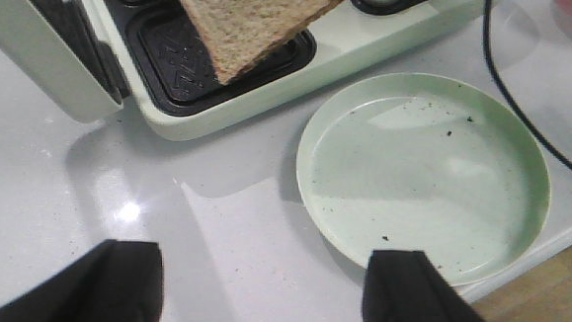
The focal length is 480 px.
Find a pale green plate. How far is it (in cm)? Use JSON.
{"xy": [425, 171], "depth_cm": 38.1}
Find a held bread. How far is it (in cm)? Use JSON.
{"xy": [248, 3], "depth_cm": 32.0}
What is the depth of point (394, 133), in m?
0.401
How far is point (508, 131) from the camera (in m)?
0.386
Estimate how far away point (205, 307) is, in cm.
34.2
